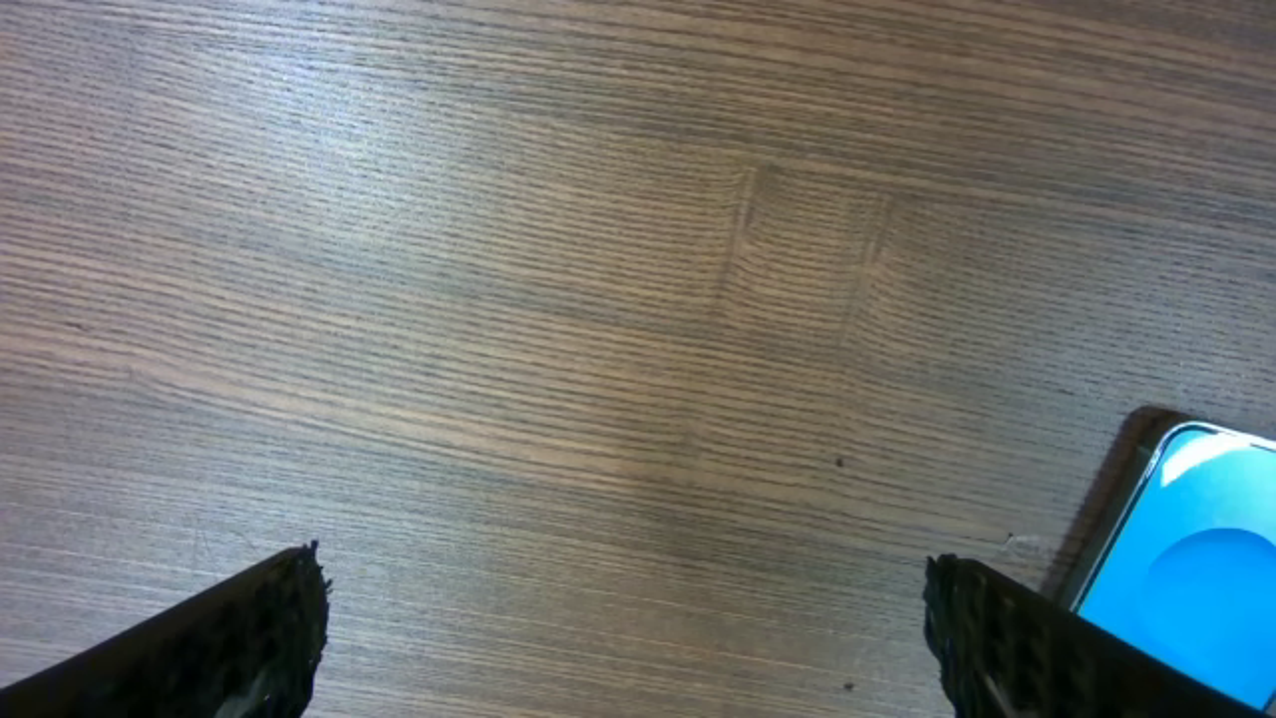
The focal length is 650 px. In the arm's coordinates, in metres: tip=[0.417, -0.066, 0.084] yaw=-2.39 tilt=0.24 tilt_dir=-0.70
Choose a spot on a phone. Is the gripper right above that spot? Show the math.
Phone: at (1177, 577)
Going straight down, the gripper lands at: (645, 406)
Offset right in the image ≈ 0.159 m
Offset up in the image ≈ -0.048 m
Image right, in the arm's axes = (cos(yaw), sin(yaw)) = (cos(-2.39), sin(-2.39)) = (-0.731, -0.683)
Image up, in the arm's axes = (-sin(yaw), cos(yaw)) = (0.683, -0.731)
Move = offset right × image right + offset up × image up = 0.159 × (-0.731, -0.683) + (-0.048) × (0.683, -0.731) = (-0.149, -0.074) m
Goal = tip + move = (0.417, -0.066) + (-0.149, -0.074) = (0.268, -0.140) m
Length of the move = √((-0.149)² + (-0.074)²) = 0.166 m
Lined up (within 0.02 m)? 0.166 ≥ 0.02, so no
